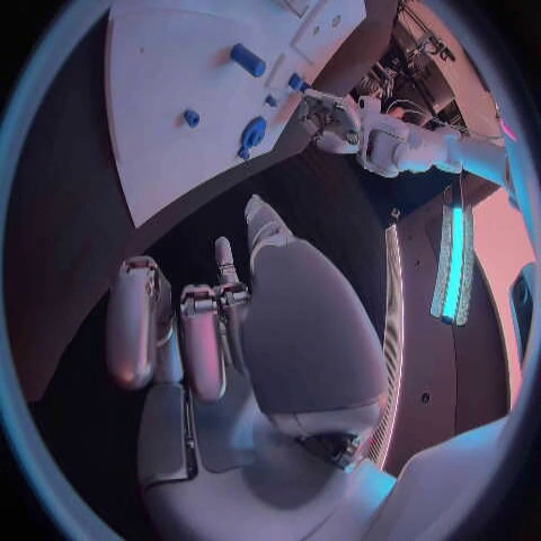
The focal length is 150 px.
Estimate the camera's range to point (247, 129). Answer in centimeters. 23.3
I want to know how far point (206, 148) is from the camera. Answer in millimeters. 196
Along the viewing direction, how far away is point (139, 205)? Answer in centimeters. 15.7
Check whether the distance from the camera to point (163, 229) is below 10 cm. No.
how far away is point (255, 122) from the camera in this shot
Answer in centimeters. 23.0
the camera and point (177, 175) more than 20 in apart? No.
